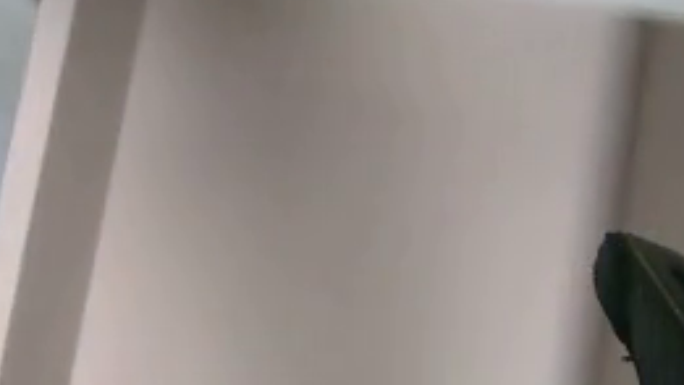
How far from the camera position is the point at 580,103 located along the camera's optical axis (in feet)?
1.897

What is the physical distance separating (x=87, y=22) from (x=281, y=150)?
0.161 m

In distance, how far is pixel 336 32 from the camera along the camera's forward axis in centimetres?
57.7

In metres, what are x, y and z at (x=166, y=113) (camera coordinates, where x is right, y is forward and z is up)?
(-0.118, 0.565, 0.052)

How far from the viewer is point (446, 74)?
576 millimetres

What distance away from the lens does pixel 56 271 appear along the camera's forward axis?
18.65 inches

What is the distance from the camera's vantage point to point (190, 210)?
1.838 ft

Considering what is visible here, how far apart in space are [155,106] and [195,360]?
0.558ft

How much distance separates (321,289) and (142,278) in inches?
4.61

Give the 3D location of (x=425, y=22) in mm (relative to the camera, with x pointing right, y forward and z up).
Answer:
(51, 580, 109)

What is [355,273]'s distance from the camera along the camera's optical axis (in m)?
0.562

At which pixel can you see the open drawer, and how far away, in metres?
(365, 226), 0.567 metres

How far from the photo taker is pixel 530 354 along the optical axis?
1.832 feet

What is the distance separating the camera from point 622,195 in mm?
562

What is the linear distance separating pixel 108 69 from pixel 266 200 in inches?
5.20
